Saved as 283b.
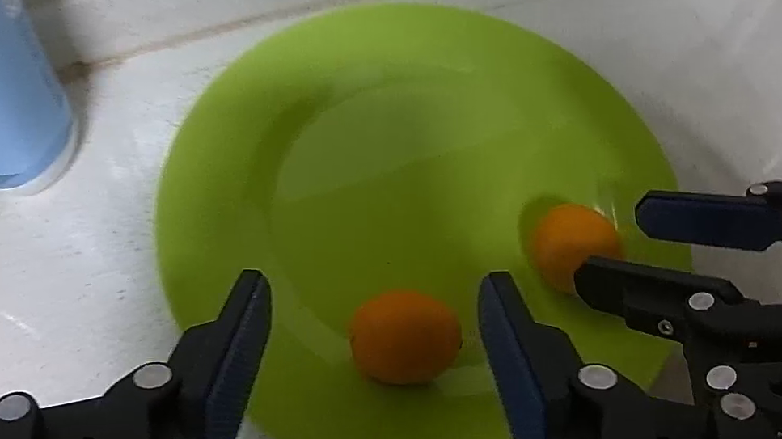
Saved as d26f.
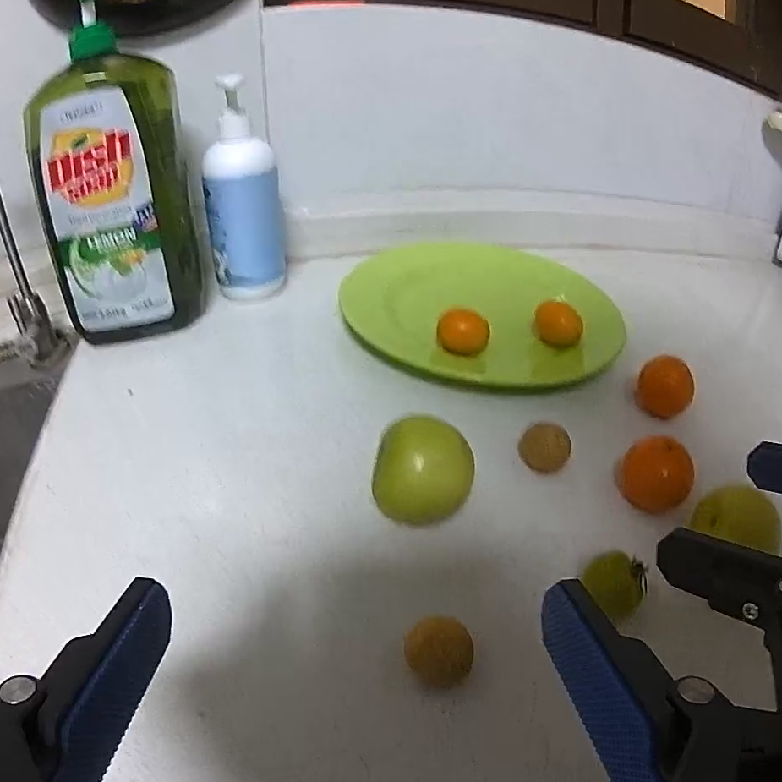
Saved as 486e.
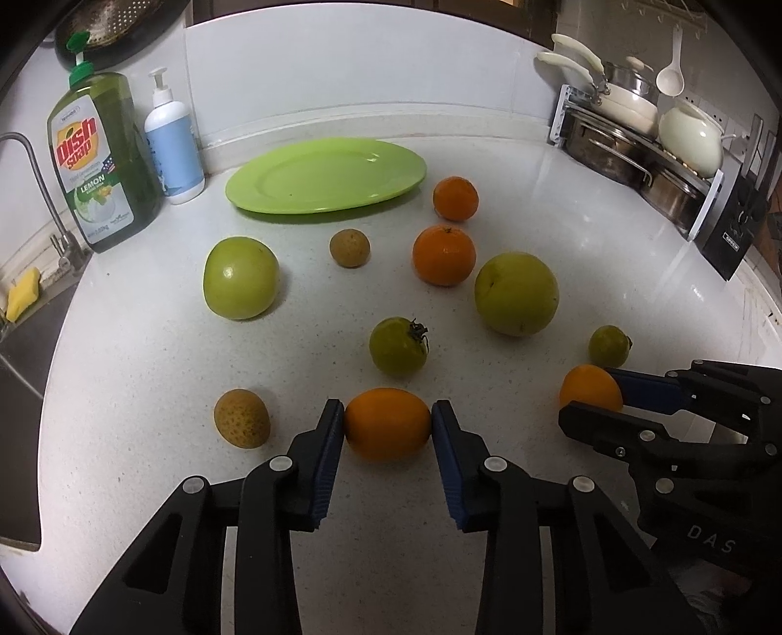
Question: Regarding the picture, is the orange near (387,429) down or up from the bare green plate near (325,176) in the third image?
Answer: down

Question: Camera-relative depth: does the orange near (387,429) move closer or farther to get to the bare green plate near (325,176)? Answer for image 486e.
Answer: farther

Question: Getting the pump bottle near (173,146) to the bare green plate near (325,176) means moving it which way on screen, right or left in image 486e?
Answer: right

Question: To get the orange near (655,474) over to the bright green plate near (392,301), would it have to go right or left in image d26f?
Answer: left

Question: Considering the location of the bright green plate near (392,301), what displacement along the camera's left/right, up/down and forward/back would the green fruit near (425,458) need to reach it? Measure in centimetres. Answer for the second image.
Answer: left 0.1 centimeters, then up 11.6 centimeters, then forward 17.4 centimeters

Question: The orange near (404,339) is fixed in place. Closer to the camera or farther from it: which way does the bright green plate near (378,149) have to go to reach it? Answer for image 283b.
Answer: closer

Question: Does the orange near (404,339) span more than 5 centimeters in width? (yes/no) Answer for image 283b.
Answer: no

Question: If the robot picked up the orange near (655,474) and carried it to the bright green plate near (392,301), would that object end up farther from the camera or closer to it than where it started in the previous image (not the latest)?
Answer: farther

